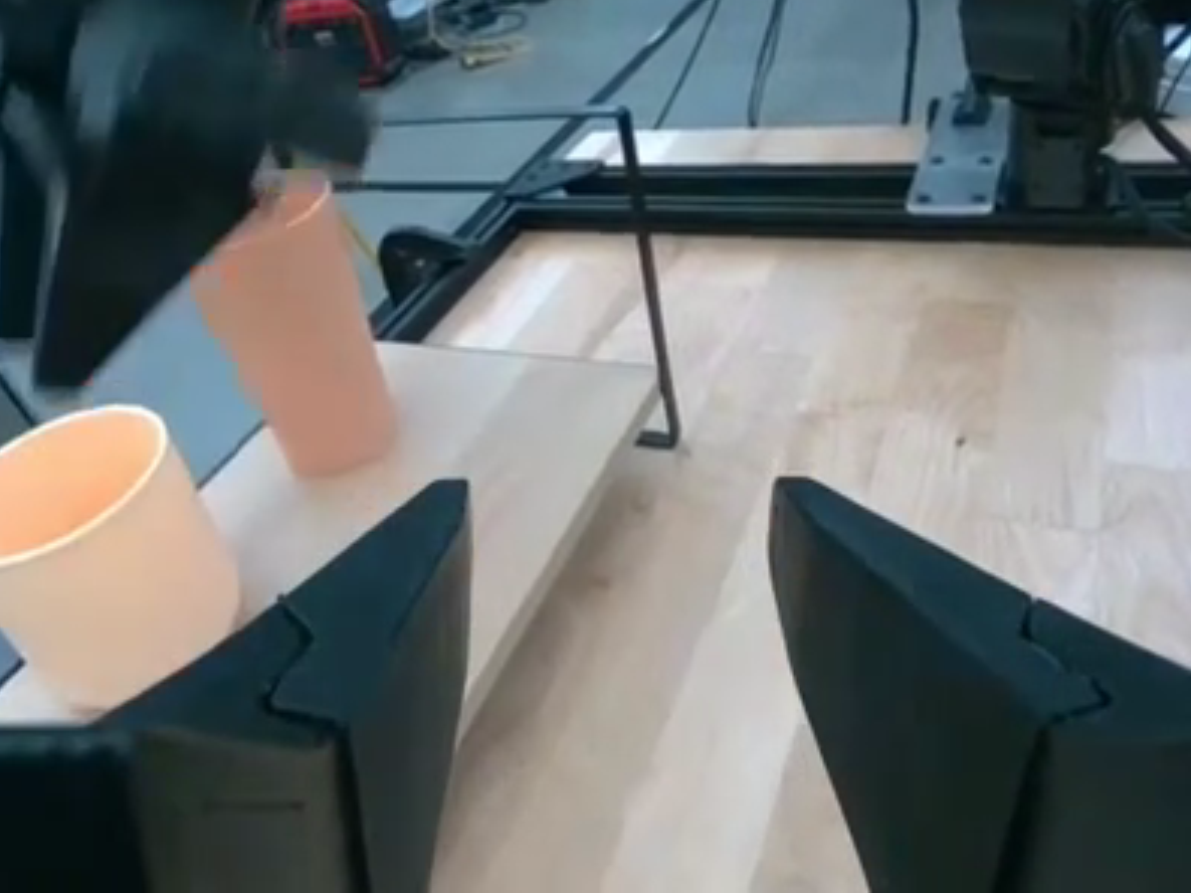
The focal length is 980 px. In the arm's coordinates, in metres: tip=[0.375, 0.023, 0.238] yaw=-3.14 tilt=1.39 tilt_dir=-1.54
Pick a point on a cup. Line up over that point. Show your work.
Cup: at (137, 550)
Spot straight below the gripper: below the image
Offset right in the image ≈ -0.172 m
Offset up in the image ≈ 0.168 m
Image right, in the arm's axes = (cos(yaw), sin(yaw)) = (cos(-3.14), sin(-3.14)) = (-1.000, -0.002)
Image up, in the arm's axes = (-sin(yaw), cos(yaw)) = (0.002, -1.000)
Move = offset right * image right + offset up * image up = -0.172 * (-1.000, -0.002) + 0.168 * (0.002, -1.000) = (0.172, -0.168) m
New position = tip + move = (0.375, 0.023) + (0.172, -0.168) = (0.547, -0.145) m
Length of the move = sqrt(0.172^2 + (-0.168)^2) = 0.240 m
Already lined up (within 0.02 m)? 0.240 >= 0.02, so no
